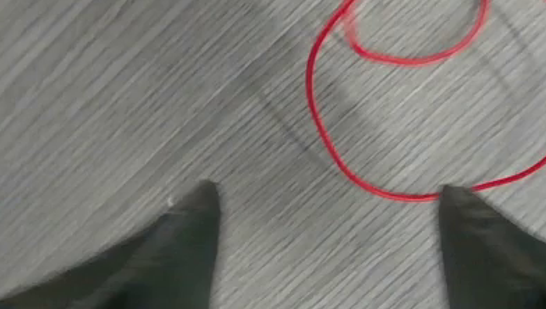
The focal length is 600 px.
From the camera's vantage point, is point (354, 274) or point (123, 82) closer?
point (123, 82)

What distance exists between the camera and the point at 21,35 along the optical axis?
18.4cm

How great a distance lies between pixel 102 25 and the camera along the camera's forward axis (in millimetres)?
184

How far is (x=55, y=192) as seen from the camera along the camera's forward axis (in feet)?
0.648

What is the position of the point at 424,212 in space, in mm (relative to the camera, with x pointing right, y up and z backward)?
(52, -20, -204)

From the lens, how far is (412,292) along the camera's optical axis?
0.212 m

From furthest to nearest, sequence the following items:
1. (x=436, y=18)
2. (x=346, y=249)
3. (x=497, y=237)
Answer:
(x=346, y=249) → (x=436, y=18) → (x=497, y=237)

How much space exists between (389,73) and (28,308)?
13.8cm

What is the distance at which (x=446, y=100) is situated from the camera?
0.634 ft

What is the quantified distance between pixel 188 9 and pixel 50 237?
3.33 inches

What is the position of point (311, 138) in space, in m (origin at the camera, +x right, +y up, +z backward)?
(0.013, 0.005, -0.195)

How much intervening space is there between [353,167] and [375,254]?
3.2 cm

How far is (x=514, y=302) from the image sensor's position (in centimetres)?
8.4

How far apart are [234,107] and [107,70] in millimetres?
39

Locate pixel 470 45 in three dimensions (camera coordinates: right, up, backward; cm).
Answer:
(6.4, 3.6, -18.8)

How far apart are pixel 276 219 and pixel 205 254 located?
74 millimetres

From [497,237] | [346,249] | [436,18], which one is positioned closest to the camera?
[497,237]

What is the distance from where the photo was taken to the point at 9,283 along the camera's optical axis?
0.205 metres

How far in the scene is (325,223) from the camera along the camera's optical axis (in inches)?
8.01

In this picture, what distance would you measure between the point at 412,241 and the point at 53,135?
0.121 meters

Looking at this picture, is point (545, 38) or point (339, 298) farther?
point (339, 298)

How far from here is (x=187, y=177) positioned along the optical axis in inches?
7.78

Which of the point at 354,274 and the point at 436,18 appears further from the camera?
the point at 354,274
